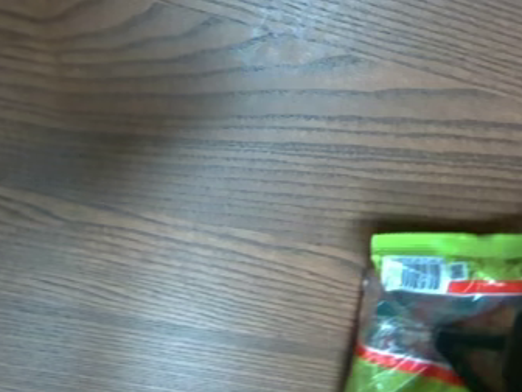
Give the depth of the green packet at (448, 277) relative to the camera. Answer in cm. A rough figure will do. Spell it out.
thirty-two centimetres
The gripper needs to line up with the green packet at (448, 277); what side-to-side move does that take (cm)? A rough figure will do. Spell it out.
right fourteen centimetres
